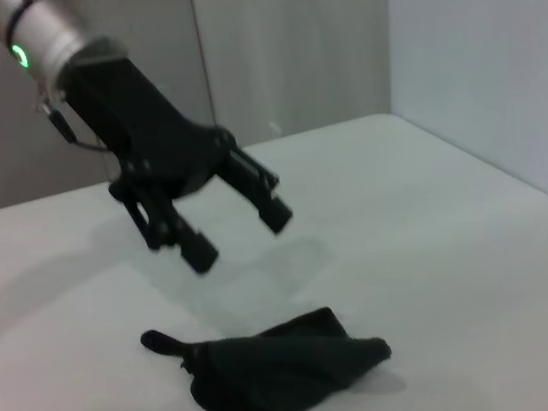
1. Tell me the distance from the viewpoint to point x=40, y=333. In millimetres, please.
Its depth is about 539 millimetres.
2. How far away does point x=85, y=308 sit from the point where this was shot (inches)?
About 22.1 inches.
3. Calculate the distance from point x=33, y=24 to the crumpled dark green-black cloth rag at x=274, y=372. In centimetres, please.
The distance is about 25.6 centimetres.
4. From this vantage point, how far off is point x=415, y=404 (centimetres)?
42.7 centimetres from the camera.
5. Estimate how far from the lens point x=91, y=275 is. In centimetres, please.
60.5 centimetres from the camera.
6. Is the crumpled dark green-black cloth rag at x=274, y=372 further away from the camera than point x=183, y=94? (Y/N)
N
